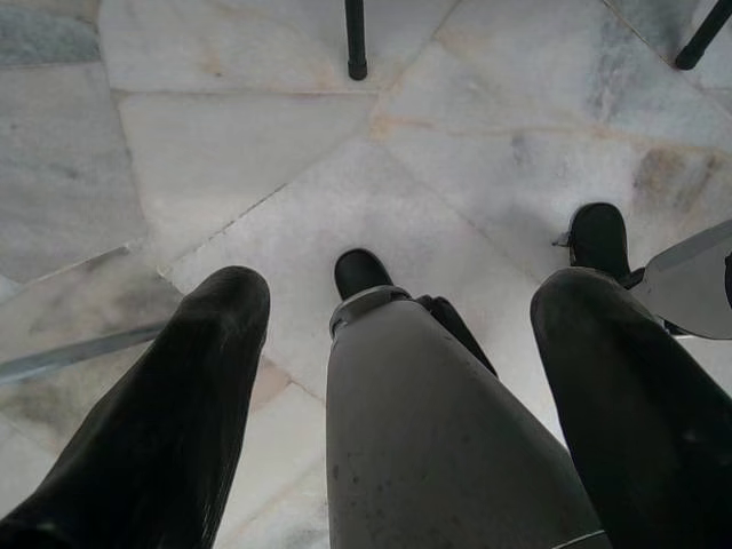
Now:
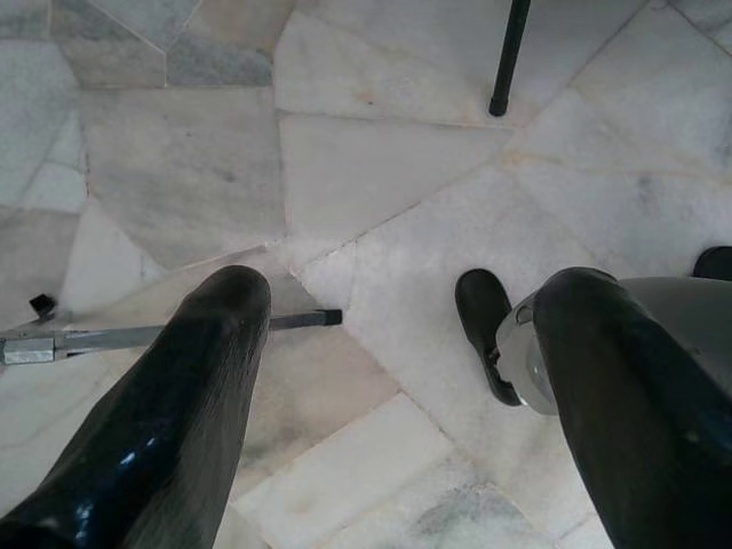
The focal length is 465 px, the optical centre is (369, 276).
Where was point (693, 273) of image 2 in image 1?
[569, 233]
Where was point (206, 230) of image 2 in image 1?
[56, 235]
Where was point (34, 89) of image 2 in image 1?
out of view
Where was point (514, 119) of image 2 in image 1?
[377, 81]
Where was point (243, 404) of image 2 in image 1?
on the gripper
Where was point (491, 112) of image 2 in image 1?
[351, 76]
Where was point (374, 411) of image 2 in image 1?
[267, 403]
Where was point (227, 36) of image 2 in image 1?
[34, 0]
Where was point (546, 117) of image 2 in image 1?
[412, 77]
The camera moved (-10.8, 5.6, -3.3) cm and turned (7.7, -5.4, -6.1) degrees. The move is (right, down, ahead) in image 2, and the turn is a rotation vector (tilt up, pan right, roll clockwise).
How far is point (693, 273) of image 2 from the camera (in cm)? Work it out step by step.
In image 1: (569, 233)
Lens distortion: small
Without the rotation = (569, 233) rotated by (-7.7, 5.4, 6.1) degrees = (623, 320)
Disparity in x = 623 - 693 = -70 px
Pixels from centre = 623 - 369 = 254 px
Depth = (focal length × move right - pixels from centre × move ahead) / disparity = (465 × (-10.8) - 254 × (-3.3)) / (-70) = (-5022 - (-838.2)) / (-70) = -4183.8 / (-70) = 59.8 cm
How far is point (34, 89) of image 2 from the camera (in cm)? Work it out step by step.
In image 1: out of view, so can't triangulate
Depth by eye ≈ 68.7 cm
